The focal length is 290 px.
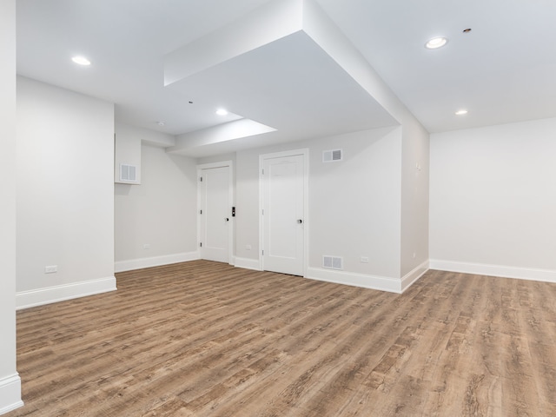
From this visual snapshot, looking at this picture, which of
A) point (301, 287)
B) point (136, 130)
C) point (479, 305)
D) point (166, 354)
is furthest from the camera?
point (136, 130)

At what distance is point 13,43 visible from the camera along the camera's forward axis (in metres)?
1.75

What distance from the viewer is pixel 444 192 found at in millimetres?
5773

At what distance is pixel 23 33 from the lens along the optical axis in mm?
2627

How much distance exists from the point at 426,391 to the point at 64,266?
4.30 m

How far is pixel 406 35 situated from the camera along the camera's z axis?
2.59 metres

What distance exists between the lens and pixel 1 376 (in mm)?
1671

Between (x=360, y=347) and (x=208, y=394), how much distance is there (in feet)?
4.44

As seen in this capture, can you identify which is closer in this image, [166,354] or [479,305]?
[166,354]

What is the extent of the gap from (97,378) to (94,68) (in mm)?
3156

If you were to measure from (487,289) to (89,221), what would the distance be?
5.98 metres

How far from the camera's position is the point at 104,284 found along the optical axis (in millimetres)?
4199

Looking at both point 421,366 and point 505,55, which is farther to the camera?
point 505,55

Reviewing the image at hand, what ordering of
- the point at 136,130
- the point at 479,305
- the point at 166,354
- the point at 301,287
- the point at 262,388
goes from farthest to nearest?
1. the point at 136,130
2. the point at 301,287
3. the point at 479,305
4. the point at 166,354
5. the point at 262,388

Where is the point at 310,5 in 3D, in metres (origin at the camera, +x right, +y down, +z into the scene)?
(0.24, -1.49, 2.12)

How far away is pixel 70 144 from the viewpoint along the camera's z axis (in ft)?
12.7

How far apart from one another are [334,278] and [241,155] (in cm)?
320

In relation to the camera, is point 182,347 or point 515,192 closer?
point 182,347

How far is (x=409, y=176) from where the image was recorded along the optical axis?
4648mm

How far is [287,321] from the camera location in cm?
313

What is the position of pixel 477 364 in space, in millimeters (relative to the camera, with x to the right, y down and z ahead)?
(1576, 1233, 2271)

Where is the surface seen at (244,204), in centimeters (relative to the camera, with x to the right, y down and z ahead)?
(-72, -8, 618)

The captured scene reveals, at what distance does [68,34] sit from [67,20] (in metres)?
0.24
